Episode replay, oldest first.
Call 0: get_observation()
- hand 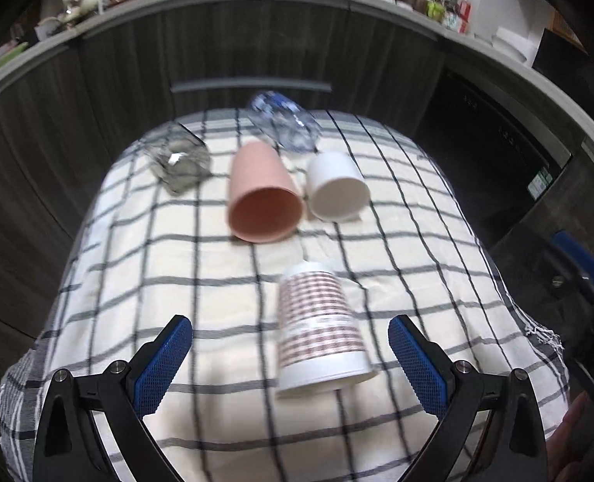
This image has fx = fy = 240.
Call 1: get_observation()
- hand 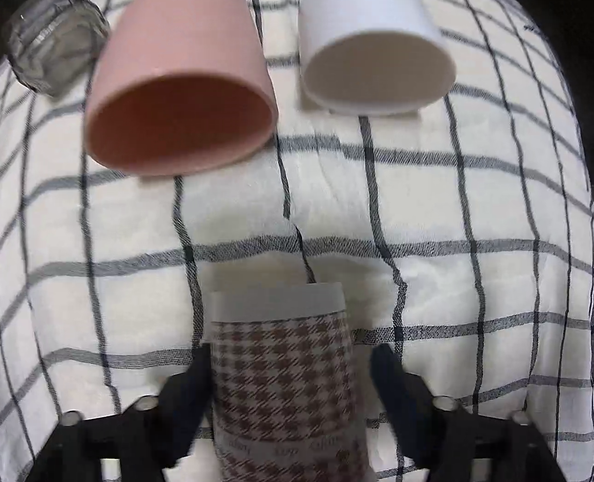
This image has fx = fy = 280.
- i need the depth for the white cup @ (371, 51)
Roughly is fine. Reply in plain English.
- Roughly 8 cm.
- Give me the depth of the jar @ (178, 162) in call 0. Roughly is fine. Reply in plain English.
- Roughly 24 cm from the viewpoint.
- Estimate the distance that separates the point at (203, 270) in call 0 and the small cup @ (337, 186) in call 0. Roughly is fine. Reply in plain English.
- About 16 cm apart.
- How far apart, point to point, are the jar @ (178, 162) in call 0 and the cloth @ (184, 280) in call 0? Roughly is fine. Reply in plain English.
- My estimate is 14 cm.
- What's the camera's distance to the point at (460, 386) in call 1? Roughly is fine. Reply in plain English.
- Depth: 14 cm.
